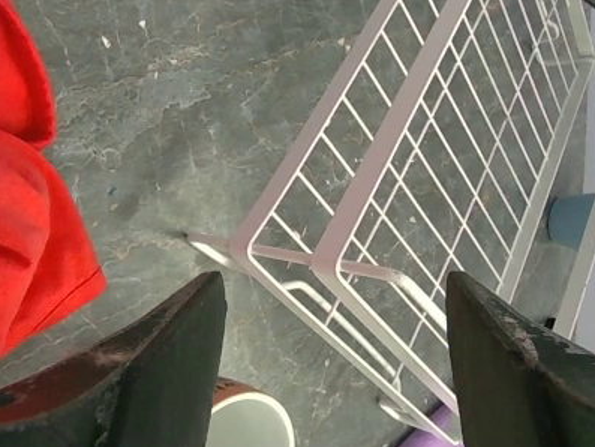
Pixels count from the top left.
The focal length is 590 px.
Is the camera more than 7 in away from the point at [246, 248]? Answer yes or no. Yes
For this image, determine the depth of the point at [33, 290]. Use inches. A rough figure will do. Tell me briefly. Roughly 9 in.
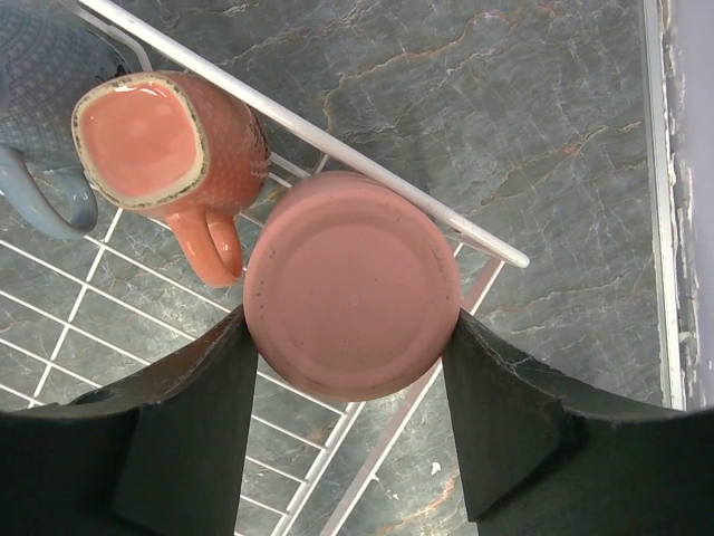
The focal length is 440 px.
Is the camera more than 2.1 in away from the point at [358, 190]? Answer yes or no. Yes
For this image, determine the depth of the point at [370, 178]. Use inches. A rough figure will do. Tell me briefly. Roughly 6 in.
